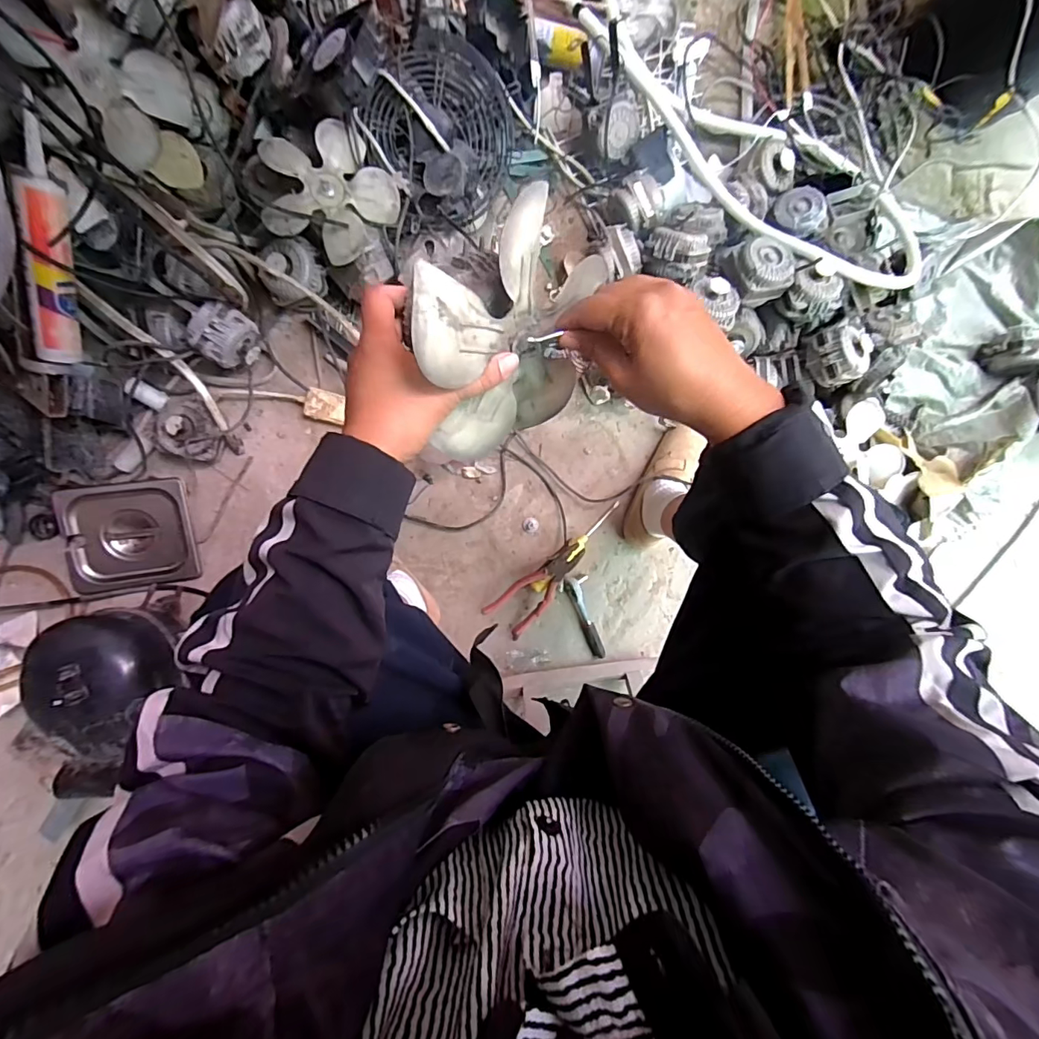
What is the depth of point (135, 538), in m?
0.74
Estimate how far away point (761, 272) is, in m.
0.73
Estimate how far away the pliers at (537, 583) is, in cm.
82.7
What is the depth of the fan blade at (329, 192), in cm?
69.4
